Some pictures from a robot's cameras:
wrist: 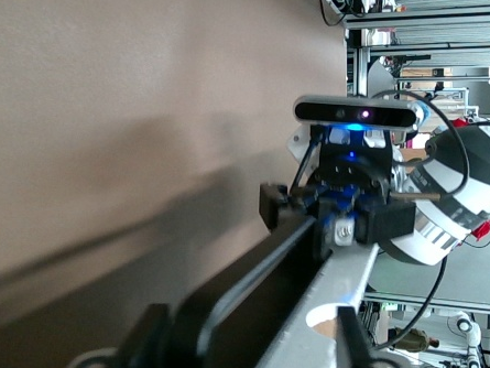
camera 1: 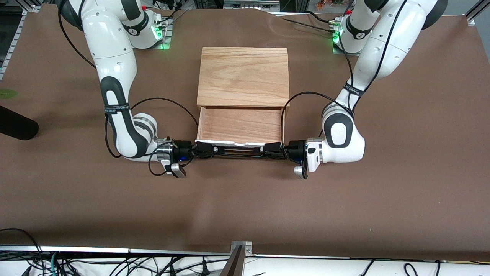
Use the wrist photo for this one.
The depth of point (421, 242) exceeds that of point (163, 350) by 31 cm.
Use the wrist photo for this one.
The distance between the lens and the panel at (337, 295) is 23 cm.
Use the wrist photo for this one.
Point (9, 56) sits 25 cm from the camera.
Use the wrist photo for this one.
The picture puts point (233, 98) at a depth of 54 cm.
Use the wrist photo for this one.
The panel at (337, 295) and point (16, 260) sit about 19 cm from each other.
